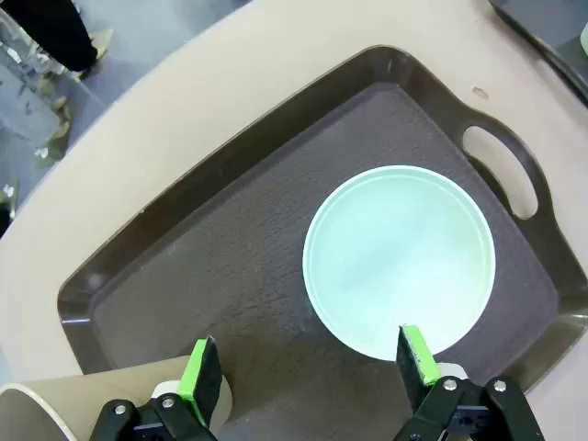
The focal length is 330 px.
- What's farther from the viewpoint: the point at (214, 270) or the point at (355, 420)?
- the point at (214, 270)
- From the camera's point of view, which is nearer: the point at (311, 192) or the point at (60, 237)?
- the point at (311, 192)
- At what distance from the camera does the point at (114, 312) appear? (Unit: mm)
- 267 millimeters
